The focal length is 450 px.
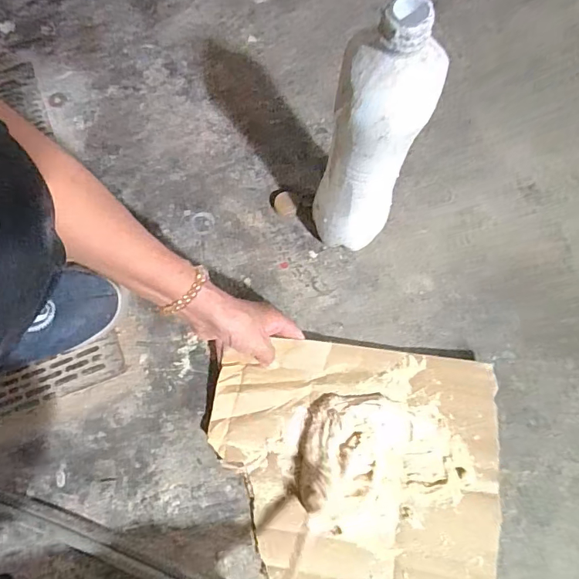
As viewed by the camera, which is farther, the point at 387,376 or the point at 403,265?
the point at 403,265

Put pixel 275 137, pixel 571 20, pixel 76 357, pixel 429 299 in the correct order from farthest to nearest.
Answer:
pixel 571 20 > pixel 275 137 > pixel 429 299 > pixel 76 357

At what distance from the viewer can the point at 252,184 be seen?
0.560 meters

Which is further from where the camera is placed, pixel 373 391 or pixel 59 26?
pixel 59 26

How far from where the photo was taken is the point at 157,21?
2.074ft

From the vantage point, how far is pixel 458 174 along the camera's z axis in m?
0.579

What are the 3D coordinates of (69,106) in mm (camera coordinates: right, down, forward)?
(-290, -240, 579)

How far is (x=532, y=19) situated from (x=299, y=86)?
0.368 metres

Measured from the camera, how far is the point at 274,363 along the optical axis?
47.7 cm

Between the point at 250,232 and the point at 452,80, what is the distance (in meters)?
0.353

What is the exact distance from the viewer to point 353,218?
1.476 ft

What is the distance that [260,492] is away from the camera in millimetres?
448

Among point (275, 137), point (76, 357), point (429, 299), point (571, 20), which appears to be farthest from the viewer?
point (571, 20)

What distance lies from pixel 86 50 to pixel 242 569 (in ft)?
2.202

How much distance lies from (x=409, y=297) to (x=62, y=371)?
39.3 centimetres

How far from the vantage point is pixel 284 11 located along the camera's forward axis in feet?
2.150

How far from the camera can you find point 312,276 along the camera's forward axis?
0.526 meters

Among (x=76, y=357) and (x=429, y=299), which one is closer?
(x=76, y=357)

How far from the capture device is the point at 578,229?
0.560 m

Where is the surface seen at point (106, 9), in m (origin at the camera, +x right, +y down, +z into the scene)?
(-0.263, -0.402, 0.633)

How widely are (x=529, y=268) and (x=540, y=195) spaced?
0.103 m

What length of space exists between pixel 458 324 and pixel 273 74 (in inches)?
15.99

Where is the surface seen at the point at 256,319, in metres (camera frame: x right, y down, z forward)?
(-0.031, 0.028, 0.423)
